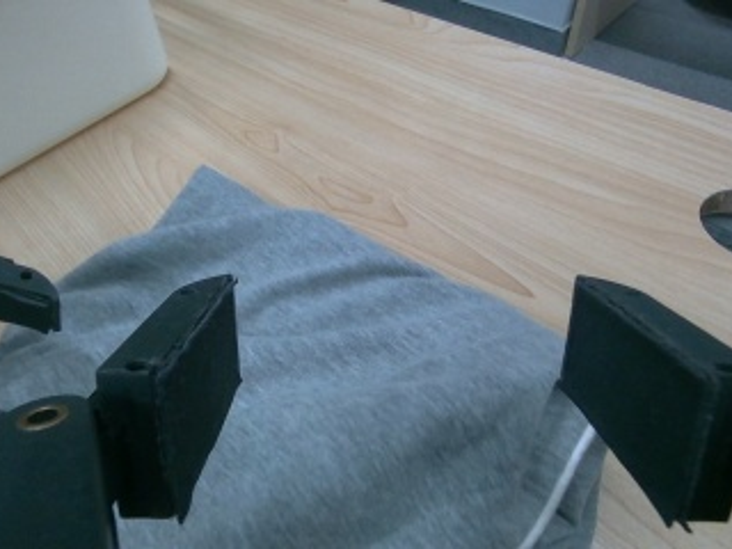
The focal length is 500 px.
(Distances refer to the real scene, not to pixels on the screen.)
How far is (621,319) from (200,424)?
71 millimetres

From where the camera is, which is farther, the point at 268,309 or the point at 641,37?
the point at 641,37

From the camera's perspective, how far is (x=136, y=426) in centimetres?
6.6

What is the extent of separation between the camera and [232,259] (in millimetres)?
211

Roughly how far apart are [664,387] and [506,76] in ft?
0.997

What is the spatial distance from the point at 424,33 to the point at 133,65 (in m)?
0.210

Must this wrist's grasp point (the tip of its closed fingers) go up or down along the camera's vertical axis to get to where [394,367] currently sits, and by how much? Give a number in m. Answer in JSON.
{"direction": "down", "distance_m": 0.026}

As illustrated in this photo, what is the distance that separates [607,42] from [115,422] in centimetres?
171.8

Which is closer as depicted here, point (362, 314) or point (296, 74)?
point (362, 314)

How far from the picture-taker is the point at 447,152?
11.44 inches

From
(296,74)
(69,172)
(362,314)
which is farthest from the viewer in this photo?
(296,74)

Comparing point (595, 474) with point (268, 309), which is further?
point (268, 309)

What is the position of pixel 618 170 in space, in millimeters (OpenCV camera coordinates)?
(138, -57, 272)

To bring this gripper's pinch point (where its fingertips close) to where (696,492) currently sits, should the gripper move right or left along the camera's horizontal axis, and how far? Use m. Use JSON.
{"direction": "right", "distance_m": 0.039}

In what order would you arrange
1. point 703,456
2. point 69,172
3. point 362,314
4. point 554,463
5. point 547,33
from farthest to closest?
point 547,33, point 69,172, point 362,314, point 554,463, point 703,456

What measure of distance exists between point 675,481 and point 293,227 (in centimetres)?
17.0

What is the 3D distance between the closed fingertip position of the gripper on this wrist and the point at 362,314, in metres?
0.076

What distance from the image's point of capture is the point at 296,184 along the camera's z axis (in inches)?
11.10

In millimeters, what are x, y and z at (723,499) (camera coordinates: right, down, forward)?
(50, 31, 69)

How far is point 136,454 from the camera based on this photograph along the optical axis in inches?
2.63

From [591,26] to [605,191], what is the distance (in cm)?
142.2

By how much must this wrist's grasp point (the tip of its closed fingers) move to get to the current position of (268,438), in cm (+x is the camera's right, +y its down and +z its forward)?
(-3.8, 4.5, 4.4)

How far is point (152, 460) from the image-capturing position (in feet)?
0.220

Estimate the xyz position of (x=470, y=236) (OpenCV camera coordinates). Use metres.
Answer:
(0.052, -0.019, 0.250)

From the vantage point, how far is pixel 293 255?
0.206 meters

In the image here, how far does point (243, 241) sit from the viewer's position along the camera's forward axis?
0.215 m

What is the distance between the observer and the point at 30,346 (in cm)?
19.6
